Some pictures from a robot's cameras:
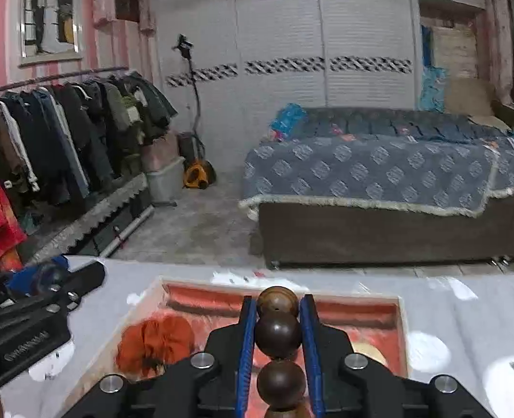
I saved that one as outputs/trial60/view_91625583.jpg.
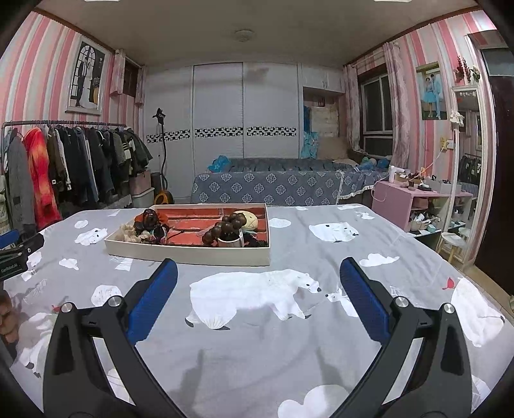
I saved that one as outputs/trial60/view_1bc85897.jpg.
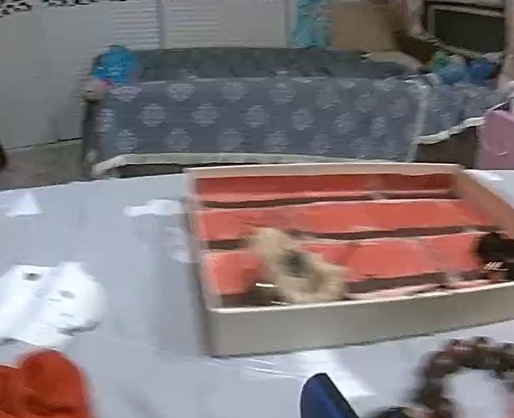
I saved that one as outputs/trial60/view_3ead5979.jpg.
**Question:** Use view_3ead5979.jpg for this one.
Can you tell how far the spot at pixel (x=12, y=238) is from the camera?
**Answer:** about 36 cm

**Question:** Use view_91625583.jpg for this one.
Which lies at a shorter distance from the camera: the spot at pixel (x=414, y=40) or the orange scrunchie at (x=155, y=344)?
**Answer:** the orange scrunchie at (x=155, y=344)

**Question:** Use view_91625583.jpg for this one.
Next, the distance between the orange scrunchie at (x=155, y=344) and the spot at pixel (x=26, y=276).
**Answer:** about 16 cm

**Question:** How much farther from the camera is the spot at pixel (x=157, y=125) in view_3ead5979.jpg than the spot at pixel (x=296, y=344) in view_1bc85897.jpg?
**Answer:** 129 cm

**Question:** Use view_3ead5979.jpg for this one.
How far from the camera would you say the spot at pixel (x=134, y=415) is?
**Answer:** about 20 cm

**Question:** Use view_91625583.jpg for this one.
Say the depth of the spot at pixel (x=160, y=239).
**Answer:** about 222 cm

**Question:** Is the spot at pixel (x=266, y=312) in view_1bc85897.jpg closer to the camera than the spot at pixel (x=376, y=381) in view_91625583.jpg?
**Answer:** nope

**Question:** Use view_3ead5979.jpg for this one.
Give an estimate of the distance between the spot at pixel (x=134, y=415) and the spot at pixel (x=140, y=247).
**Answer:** about 18 cm

